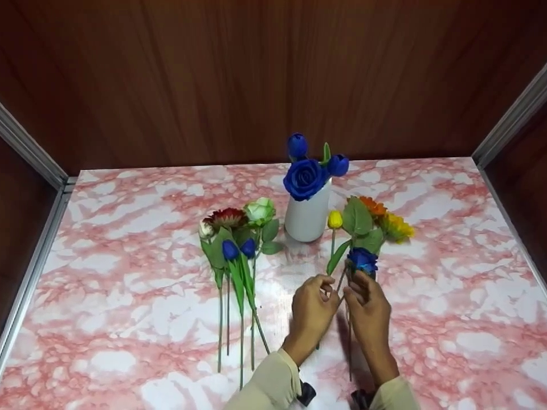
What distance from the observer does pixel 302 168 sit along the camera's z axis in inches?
18.78

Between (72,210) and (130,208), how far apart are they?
0.146m

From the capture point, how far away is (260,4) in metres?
0.513

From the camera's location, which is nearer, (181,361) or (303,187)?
(303,187)

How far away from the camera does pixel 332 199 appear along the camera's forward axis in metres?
0.773

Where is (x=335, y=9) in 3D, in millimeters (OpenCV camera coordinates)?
(109, -341, 529)

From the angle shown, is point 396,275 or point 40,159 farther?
point 40,159

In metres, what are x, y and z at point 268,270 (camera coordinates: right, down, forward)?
(-0.012, 0.147, 0.674)

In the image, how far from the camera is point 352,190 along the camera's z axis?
0.796m

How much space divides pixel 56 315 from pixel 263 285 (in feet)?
1.436

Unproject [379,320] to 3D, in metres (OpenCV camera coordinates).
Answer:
(0.174, 0.190, 0.495)

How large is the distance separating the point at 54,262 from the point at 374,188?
0.798 meters

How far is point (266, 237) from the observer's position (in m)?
0.712

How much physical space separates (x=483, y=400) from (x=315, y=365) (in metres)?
0.304

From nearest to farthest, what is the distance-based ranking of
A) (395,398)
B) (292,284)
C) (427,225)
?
(395,398) → (292,284) → (427,225)

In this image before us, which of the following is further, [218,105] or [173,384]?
[218,105]

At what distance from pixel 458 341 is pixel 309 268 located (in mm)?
322

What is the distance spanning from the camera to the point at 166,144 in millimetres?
770

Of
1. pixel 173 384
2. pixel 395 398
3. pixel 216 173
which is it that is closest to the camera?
pixel 395 398

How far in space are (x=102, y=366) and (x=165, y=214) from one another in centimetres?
34.5

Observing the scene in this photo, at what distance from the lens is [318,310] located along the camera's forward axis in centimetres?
50.5

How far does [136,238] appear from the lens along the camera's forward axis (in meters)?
0.717

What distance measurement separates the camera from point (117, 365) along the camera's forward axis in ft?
1.866
